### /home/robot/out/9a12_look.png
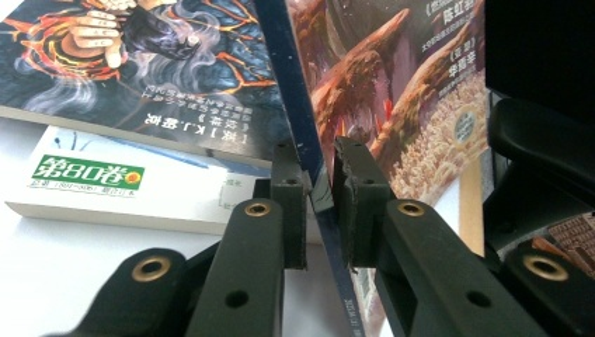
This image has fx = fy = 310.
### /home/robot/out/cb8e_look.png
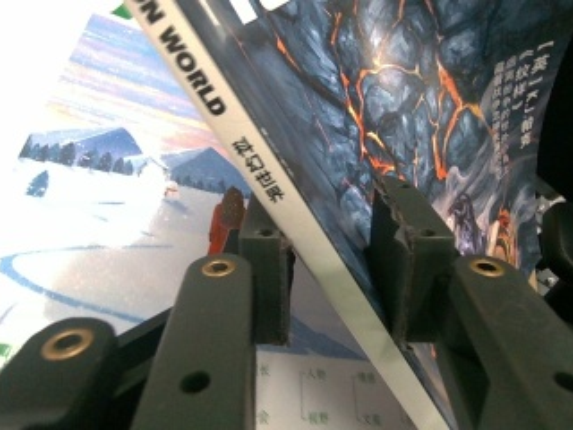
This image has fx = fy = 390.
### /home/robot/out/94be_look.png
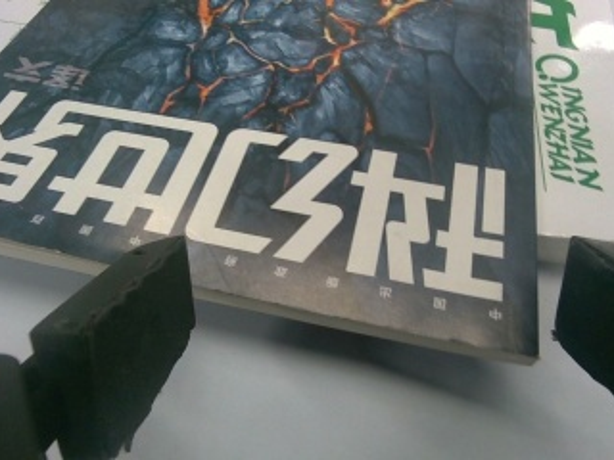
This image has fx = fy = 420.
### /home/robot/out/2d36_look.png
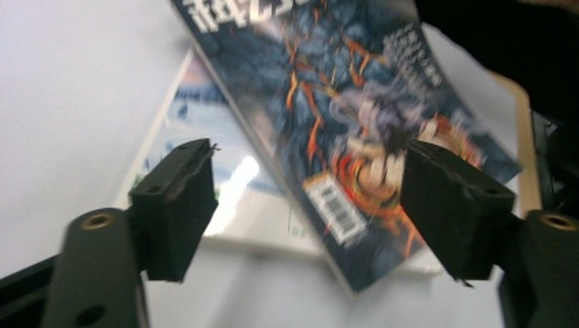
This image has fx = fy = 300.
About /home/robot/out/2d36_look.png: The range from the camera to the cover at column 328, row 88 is 8.9 in.
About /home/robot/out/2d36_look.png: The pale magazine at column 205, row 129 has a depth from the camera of 7.6 in.
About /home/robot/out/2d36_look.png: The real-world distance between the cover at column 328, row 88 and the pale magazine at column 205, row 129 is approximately 3.8 in.
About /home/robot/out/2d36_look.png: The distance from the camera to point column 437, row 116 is 9.1 in.
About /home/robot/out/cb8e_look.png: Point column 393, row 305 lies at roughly 3.3 in from the camera.
